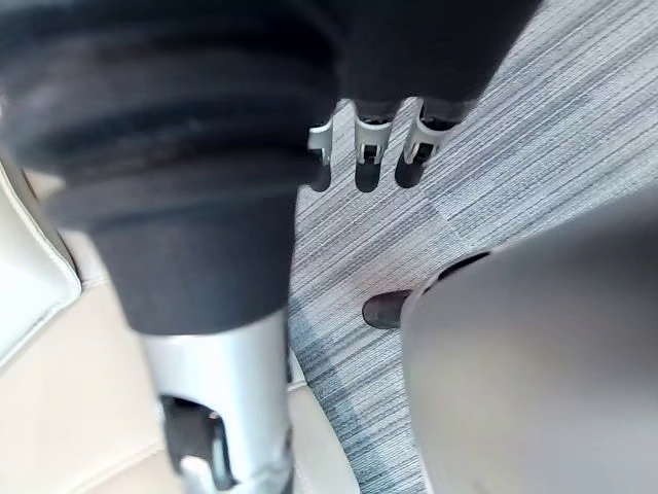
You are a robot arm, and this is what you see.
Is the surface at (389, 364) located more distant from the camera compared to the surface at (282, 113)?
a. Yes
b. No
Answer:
a
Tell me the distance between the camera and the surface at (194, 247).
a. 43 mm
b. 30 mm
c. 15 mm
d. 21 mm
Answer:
a
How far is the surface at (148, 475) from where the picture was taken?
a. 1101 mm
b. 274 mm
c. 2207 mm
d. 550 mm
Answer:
b
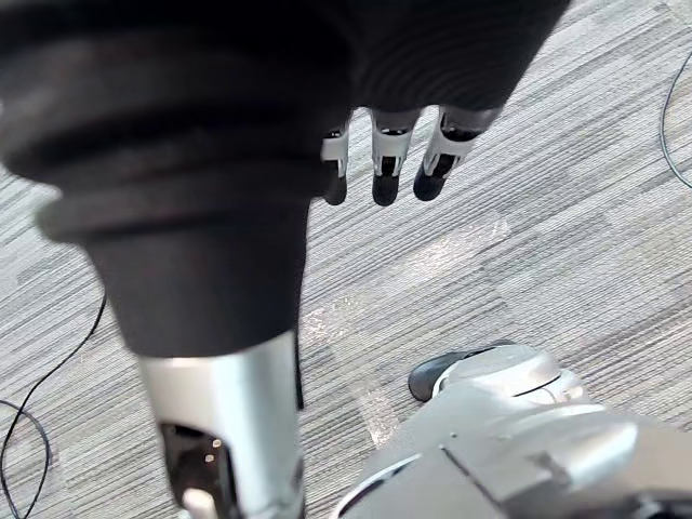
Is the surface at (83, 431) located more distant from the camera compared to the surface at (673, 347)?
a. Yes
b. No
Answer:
a
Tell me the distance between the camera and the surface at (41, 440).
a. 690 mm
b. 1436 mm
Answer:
a
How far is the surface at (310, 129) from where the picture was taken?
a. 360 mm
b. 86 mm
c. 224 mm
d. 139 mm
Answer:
b
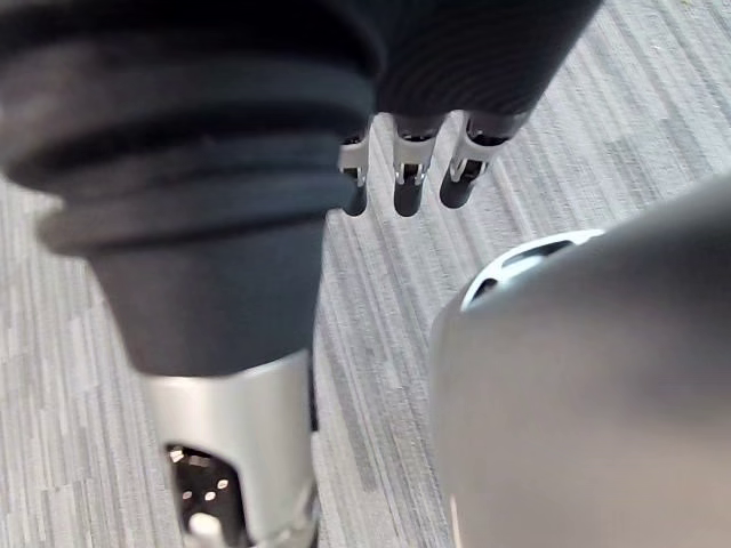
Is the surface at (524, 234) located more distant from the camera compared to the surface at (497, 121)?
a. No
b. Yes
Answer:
b
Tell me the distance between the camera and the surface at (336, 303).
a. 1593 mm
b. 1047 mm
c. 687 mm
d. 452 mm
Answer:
c
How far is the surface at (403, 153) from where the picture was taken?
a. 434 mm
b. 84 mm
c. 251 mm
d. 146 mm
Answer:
d
